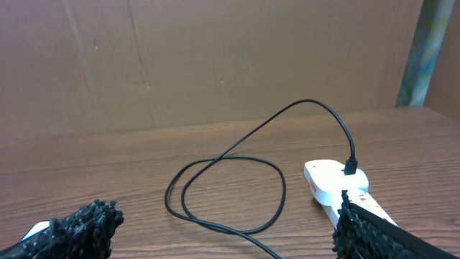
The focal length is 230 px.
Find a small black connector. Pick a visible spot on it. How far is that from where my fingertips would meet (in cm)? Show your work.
Where the fingertips would meet: pixel (227, 214), depth ≈ 9.5 cm
Small black connector: pixel (352, 162), depth ≈ 29.7 cm
Forward = object depth - fingertip depth = 29.7 - 9.5 = 20.2 cm
Right of the fingertips ≈ 16.0 cm
Down from the fingertips ≈ 0.8 cm
Distance = sqrt(forward^2 + right^2 + down^2) = sqrt(20.2^2 + 16.0^2 + 0.8^2) = 25.8 cm
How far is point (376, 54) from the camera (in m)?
0.58
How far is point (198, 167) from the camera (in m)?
0.45
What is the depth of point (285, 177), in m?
0.40
